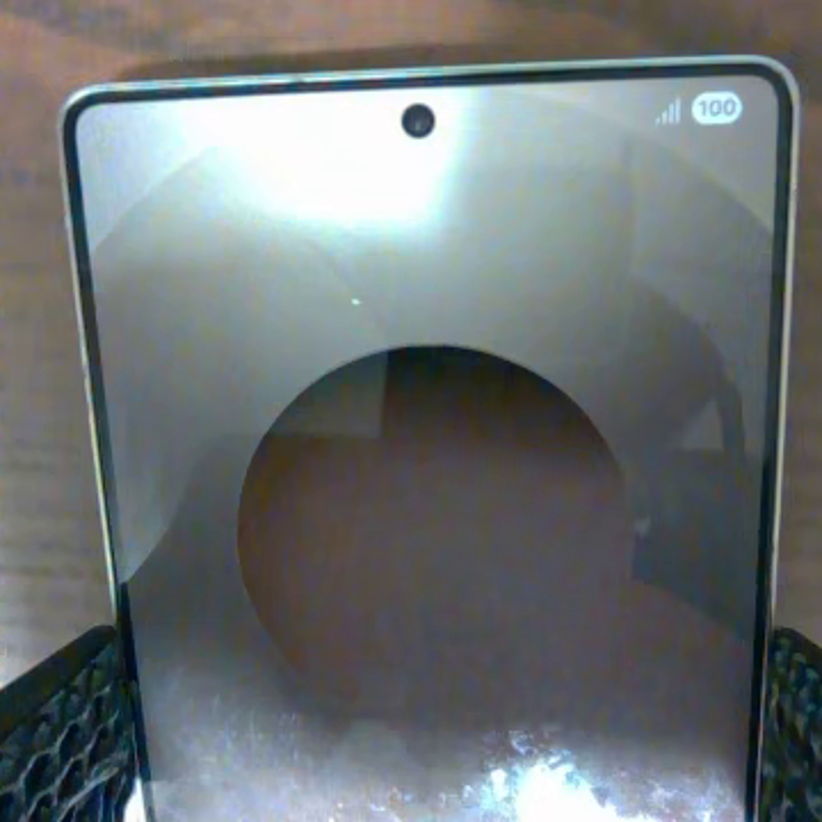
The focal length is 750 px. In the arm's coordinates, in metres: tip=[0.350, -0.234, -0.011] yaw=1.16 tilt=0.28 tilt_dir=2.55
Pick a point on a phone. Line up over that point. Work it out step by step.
Phone: pixel (434, 272)
Where the gripper would land: (442, 674)
Error right in the picture ~ -0.001 m
Error up in the picture ~ 0.051 m
Picture right, in the arm's axes = (cos(yaw), sin(yaw)) = (cos(1.16), sin(1.16)) = (0.399, 0.917)
Picture up, in the arm's axes = (-sin(yaw), cos(yaw)) = (-0.917, 0.399)
Move = error right * picture right + error up * picture up = -0.001 * (0.399, 0.917) + 0.051 * (-0.917, 0.399) = (-0.047, 0.019) m
New position = tip + move = (0.350, -0.234) + (-0.047, 0.019) = (0.303, -0.215) m
Distance to move = sqrt((-0.047)**2 + 0.019**2) = 0.051 m
Lined up to begin with (within 0.02 m)? 0.051 >= 0.02, so no
